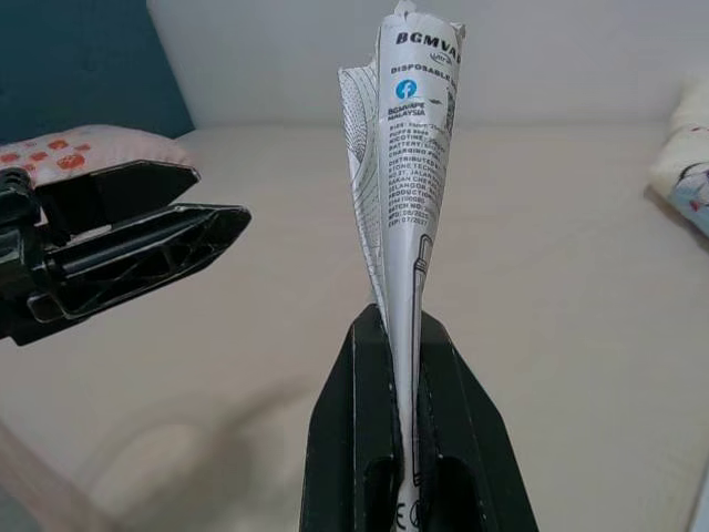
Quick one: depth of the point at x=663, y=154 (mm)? 529 mm
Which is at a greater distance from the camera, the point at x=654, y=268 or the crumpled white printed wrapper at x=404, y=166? The point at x=654, y=268
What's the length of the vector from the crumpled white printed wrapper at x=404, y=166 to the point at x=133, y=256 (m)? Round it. 0.11 m
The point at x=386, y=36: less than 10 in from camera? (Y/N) Y
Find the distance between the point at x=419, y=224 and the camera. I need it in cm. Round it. 9 cm
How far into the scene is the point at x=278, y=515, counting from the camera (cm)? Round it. 30 cm
